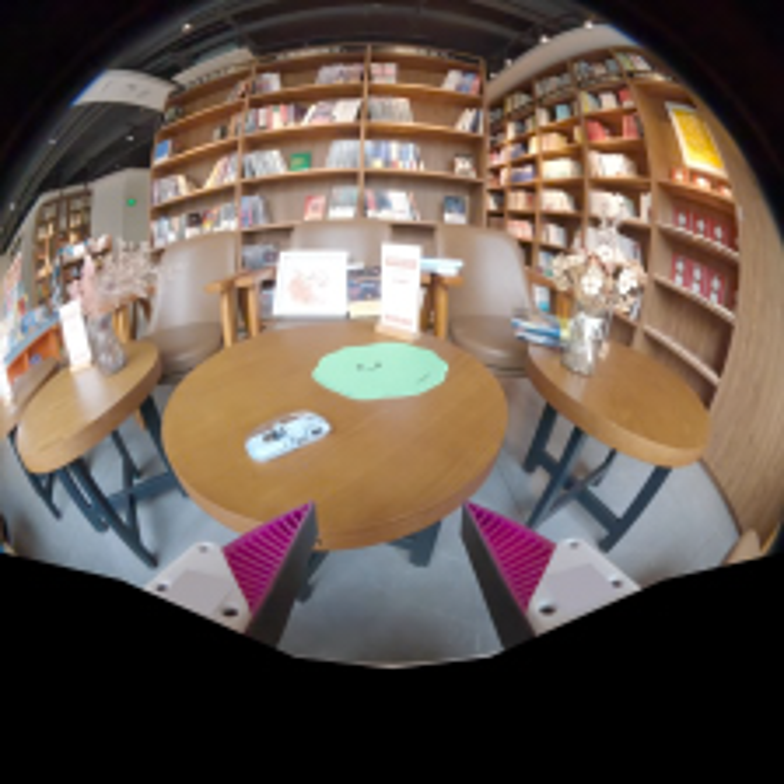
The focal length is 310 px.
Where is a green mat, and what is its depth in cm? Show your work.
Pixel: (379, 369)
Opposite edges: (313, 371), (446, 371)
Span in pixels = 446 - 313 = 133 px
Real span: about 25.0 cm
Depth = focal length * real span / span in pixels = 310 * 25.0 / 133 = 58.3 cm
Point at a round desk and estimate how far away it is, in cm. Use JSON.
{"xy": [386, 474], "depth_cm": 34.6}
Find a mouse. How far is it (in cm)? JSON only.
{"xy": [288, 439], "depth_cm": 36.5}
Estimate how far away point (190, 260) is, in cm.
110.0
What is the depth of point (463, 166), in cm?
174.0
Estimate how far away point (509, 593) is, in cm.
7.7
